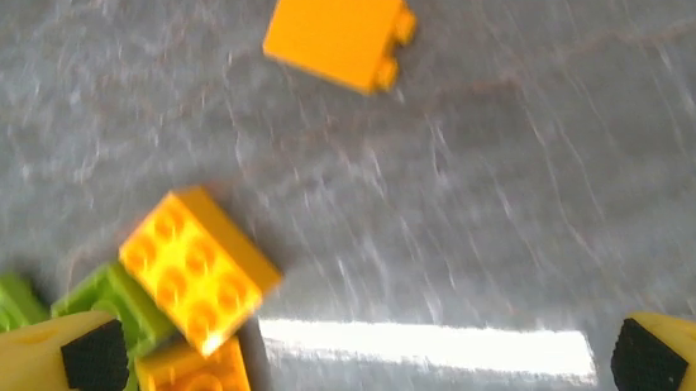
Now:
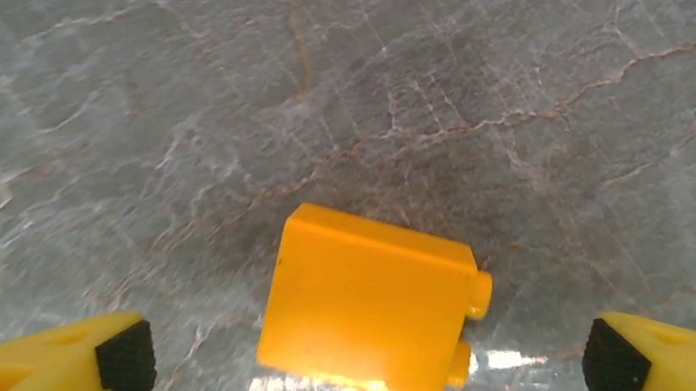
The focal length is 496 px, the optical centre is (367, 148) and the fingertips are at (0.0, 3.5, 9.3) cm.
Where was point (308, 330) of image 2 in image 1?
[296, 32]
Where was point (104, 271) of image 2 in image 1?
[178, 9]
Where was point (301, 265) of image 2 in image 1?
out of view
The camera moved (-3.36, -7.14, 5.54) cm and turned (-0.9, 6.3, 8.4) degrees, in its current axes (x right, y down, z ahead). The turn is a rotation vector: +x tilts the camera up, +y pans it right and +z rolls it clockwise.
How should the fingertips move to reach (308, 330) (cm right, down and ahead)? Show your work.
In image 1: (296, 32)
Lens distortion: small
Corrected for the turn = (296, 32) rotated by (0.9, -6.3, -8.4) degrees = (222, 37)
Shift in y = 37 - 330 = -293 px
Pixels from centre = 37 - 148 = -111 px
Depth = (focal length * move down - pixels from centre * move ahead) / shift = (496 * (-7.14) - (-111) * 5.54) / (-293) = (-3541.44 - (-614.94)) / (-293) = -2926.5 / (-293) = 10.0 cm
Right of the camera = (x - centre x) * depth / focal length = (308 - 367) * 10.0 / 496 = -1.2 cm
Down from the camera = (y - centre y) * depth / focal length = (330 - 148) * 10.0 / 496 = 3.7 cm
Offset = (right, down, depth) - fingertips = (-1.2, 3.7, 10.0) - (0.0, 3.5, 9.3) = (-1.2, 0.2, 0.7) cm
Would closing now pinch that exact spot? maybe
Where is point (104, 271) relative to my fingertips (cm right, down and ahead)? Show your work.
In image 1: (178, 9)
Lens distortion: small
Corrected for the turn = (178, 9) rotated by (0.9, -6.3, -8.4) degrees = (91, 28)
Shift in y = 28 - 271 = -243 px
Pixels from centre = 28 - 148 = -120 px
Depth = (focal length * move down - pixels from centre * move ahead) / shift = (496 * (-7.14) - (-120) * 5.54) / (-243) = (-3541.44 - (-664.8)) / (-243) = -2876.64 / (-243) = 11.8 cm
Right of the camera = (x - centre x) * depth / focal length = (104 - 367) * 11.8 / 496 = -6.3 cm
Down from the camera = (y - centre y) * depth / focal length = (271 - 148) * 11.8 / 496 = 2.9 cm
Offset = (right, down, depth) - fingertips = (-6.3, 2.9, 11.8) - (0.0, 3.5, 9.3) = (-6.3, -0.6, 2.5) cm
Would closing now pinch that exact spot? no
